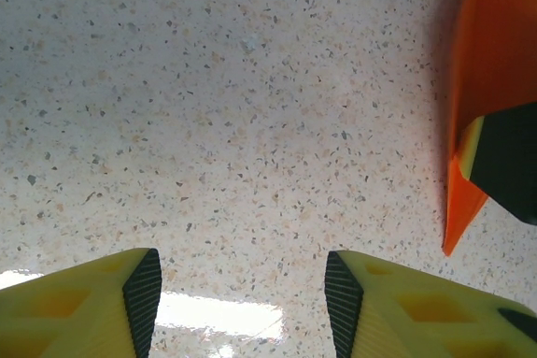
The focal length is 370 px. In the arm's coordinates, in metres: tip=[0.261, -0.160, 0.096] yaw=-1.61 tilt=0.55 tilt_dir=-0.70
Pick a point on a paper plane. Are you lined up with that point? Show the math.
Paper plane: pixel (490, 50)
Going straight down, the gripper lands at: (180, 196)
Offset right in the picture ≈ 0.193 m
Offset up in the picture ≈ 0.080 m
Picture right, in the arm's axes = (cos(yaw), sin(yaw)) = (cos(-1.61), sin(-1.61)) = (-0.039, -0.999)
Picture up, in the arm's axes = (-sin(yaw), cos(yaw)) = (0.999, -0.039)
Move = offset right × picture right + offset up × picture up = 0.193 × (-0.039, -0.999) + 0.080 × (0.999, -0.039) = (0.072, -0.196) m
Goal = tip + move = (0.261, -0.160) + (0.072, -0.196) = (0.333, -0.356) m
Length of the move = √(0.072² + (-0.196)²) = 0.209 m
Lined up (within 0.02 m)? 0.209 ≥ 0.02, so no
